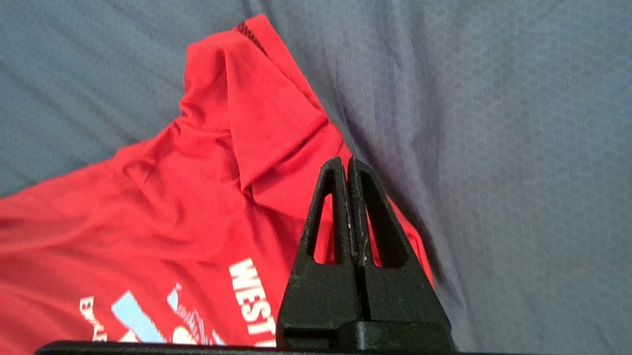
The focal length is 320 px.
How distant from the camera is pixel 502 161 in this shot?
0.209 meters

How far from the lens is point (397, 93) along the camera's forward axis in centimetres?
22.5

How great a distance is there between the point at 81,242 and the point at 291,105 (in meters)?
0.223

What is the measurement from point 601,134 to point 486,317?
0.447 feet

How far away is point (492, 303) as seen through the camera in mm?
202

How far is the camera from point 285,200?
0.716 feet

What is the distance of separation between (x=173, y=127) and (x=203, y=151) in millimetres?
32

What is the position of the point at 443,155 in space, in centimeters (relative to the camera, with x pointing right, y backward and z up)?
(8.6, -21.7, 1.5)

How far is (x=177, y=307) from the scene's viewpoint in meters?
0.253

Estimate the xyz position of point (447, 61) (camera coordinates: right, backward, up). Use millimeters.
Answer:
(90, -220, 81)

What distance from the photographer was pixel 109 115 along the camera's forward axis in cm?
28.4

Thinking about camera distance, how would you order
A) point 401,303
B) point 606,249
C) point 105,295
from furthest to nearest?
point 105,295
point 606,249
point 401,303

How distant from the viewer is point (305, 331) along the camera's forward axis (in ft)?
0.225

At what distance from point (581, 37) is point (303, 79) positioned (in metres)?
0.186

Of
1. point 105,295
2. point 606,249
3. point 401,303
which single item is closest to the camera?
point 401,303

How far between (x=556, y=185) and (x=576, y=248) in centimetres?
4.0

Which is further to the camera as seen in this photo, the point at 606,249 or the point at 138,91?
the point at 138,91

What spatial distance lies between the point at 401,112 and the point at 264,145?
0.324 ft

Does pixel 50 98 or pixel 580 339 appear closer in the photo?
pixel 580 339

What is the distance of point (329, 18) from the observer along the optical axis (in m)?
0.238

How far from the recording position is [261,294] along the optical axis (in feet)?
0.787

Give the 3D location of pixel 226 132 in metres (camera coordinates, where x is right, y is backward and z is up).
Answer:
(-0.068, -0.236, 0.034)
